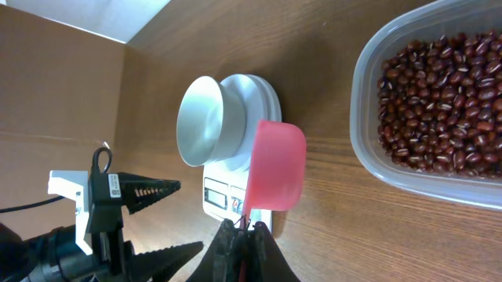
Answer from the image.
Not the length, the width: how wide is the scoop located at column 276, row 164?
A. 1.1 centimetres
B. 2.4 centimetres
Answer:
B
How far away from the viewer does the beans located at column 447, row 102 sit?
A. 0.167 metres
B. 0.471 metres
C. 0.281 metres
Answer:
A
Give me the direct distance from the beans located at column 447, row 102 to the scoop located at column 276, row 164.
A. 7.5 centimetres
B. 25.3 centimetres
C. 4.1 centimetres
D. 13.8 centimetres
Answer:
D
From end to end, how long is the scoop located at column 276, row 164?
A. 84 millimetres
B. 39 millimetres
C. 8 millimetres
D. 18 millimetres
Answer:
B
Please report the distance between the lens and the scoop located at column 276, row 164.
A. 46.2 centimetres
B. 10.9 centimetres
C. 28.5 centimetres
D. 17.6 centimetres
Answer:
B
